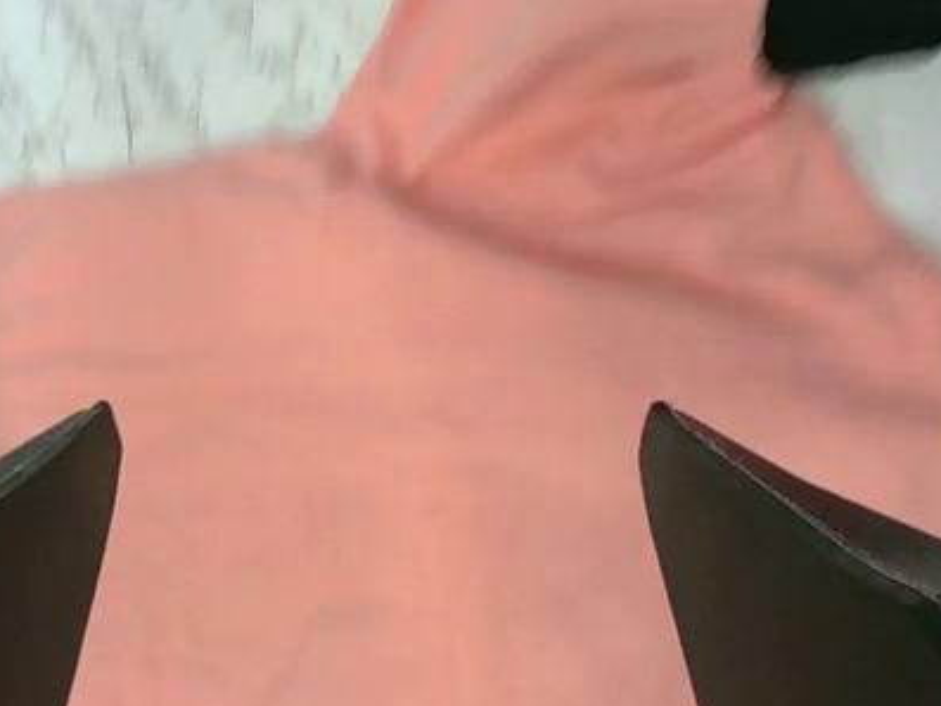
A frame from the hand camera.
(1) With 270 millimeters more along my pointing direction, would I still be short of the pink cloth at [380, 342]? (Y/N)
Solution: N.
